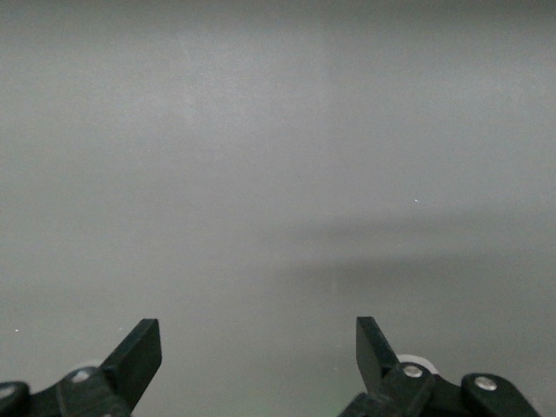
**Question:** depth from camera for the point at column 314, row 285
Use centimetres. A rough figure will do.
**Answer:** 57 cm

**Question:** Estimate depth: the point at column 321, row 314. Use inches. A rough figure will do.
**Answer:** 23 in

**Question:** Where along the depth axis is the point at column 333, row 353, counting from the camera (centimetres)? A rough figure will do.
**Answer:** 59 cm

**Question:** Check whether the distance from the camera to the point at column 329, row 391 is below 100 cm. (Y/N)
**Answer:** Y

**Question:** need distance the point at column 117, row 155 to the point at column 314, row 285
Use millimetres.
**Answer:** 382 mm

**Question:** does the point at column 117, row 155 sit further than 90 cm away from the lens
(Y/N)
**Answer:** N

